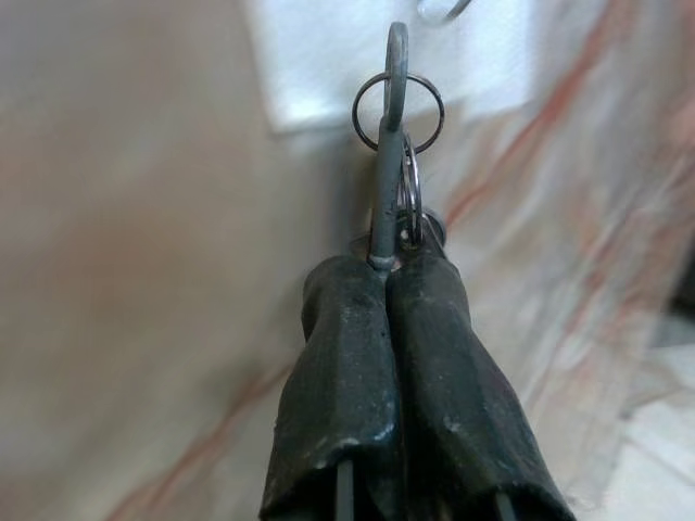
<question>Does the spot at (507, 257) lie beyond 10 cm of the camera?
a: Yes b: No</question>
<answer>a</answer>
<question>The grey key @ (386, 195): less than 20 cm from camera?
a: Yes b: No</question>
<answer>a</answer>
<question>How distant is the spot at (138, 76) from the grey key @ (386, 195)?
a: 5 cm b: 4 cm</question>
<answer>a</answer>
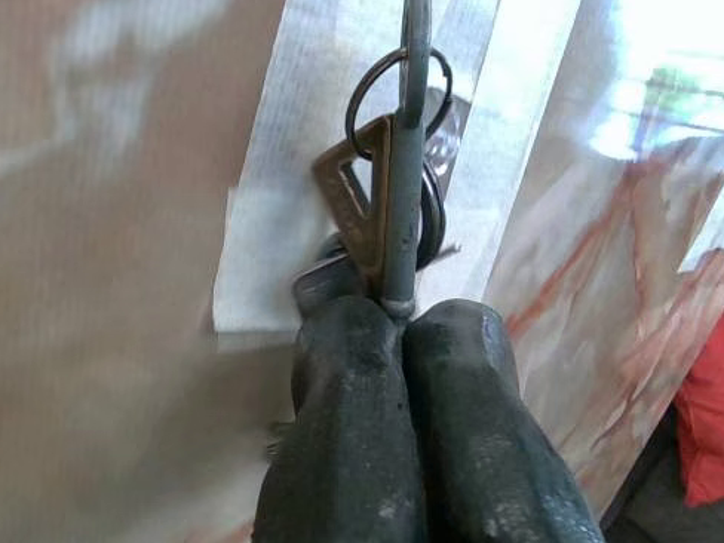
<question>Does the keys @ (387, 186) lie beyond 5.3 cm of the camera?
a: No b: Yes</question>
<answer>b</answer>
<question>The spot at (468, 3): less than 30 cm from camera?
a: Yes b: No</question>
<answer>a</answer>
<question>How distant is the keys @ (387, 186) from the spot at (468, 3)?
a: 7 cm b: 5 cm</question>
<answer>b</answer>
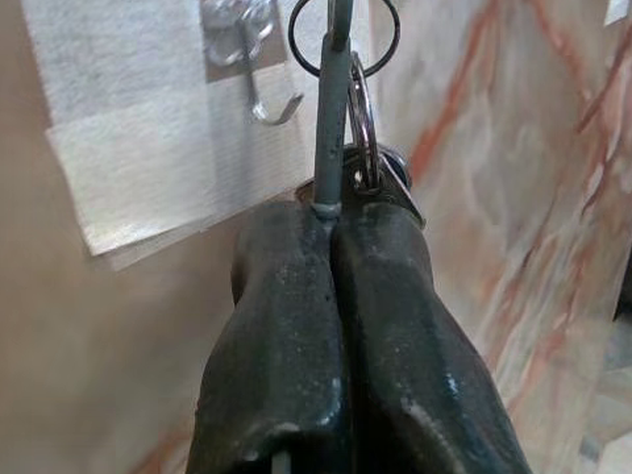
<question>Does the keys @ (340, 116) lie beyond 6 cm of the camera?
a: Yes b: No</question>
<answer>a</answer>
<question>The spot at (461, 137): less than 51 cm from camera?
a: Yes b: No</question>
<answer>a</answer>
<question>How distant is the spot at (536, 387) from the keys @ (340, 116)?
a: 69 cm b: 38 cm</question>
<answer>b</answer>
